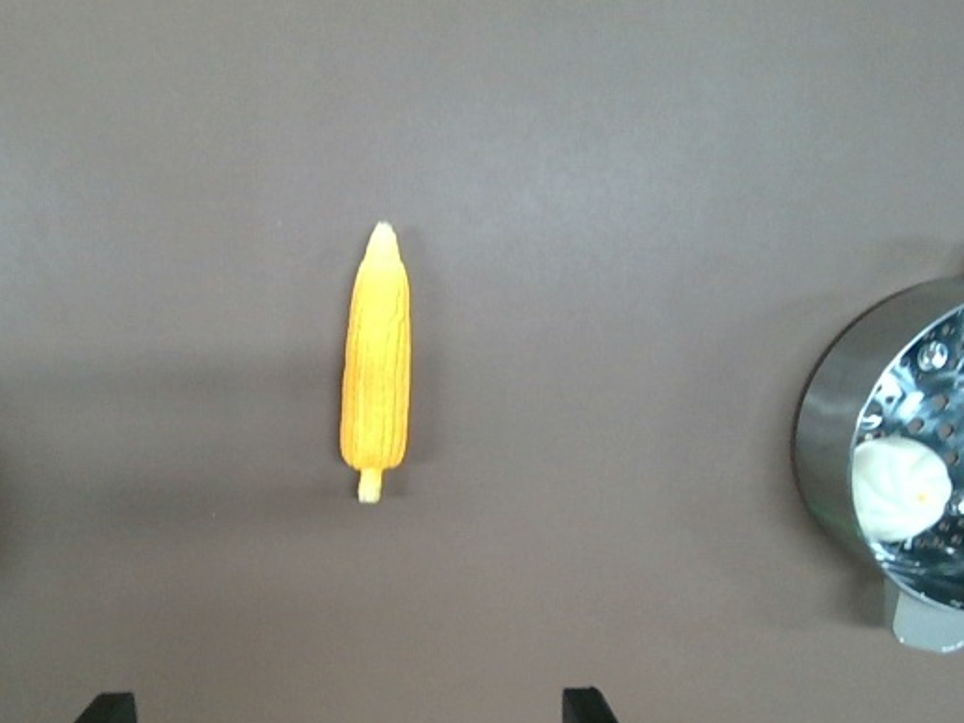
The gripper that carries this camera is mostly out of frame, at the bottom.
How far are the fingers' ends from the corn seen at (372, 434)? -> Distance from the fingertips to the corn: 37.4 cm.
